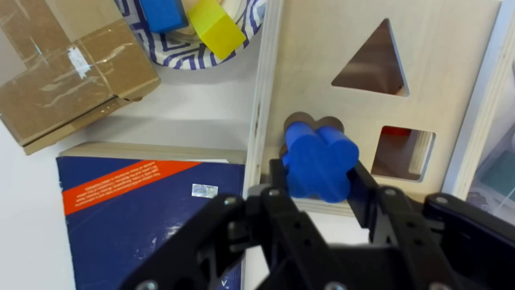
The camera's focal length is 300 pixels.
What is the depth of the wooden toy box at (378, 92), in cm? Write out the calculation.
True size ≈ 14.0 cm
Edge pixels: (257, 83), (495, 102)
Size in the image = √((495 − 257)² + (102 − 83)²) = 239 px
Depth = focal length × true size / size in the image = 300 × 14.0 / 239 = 17.6 cm
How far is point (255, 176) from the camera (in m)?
0.189
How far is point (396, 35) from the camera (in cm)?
17.3
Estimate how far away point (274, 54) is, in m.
0.169
